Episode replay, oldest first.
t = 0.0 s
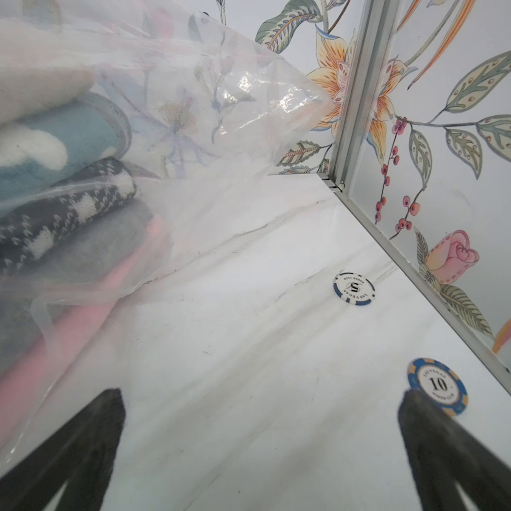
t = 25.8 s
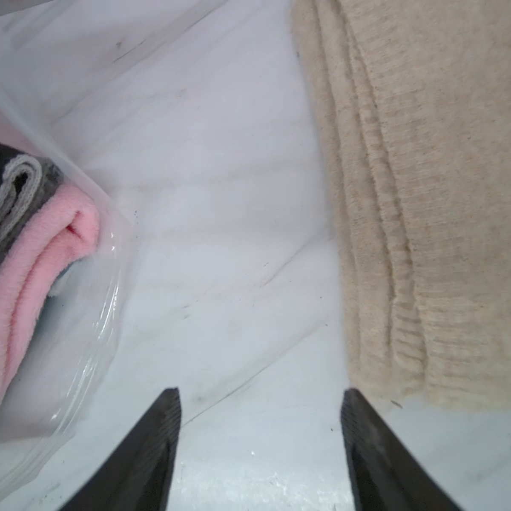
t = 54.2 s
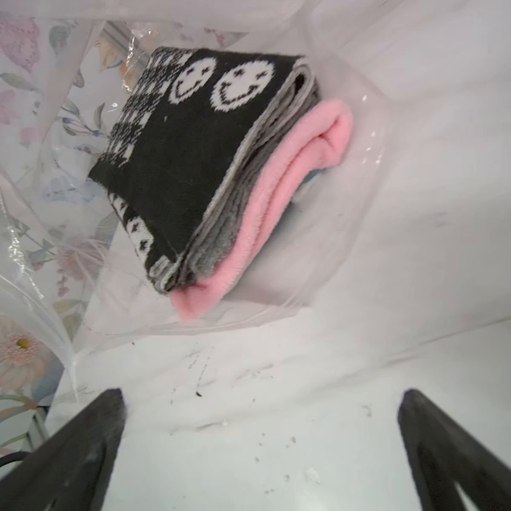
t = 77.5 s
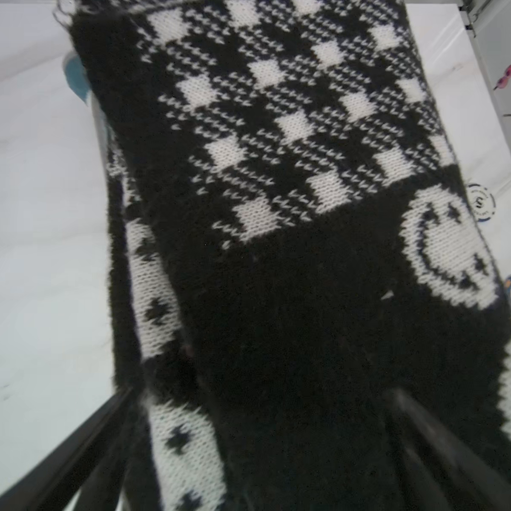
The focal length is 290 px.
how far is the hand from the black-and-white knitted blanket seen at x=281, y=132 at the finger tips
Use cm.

12.2 centimetres

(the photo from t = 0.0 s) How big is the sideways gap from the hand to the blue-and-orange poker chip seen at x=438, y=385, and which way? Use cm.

right by 13.1 centimetres

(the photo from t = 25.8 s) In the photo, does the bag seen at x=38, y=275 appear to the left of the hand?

yes

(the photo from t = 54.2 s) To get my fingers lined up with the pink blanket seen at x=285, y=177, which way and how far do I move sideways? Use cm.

right by 2.0 centimetres

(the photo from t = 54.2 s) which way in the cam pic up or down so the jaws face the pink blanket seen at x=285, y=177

up

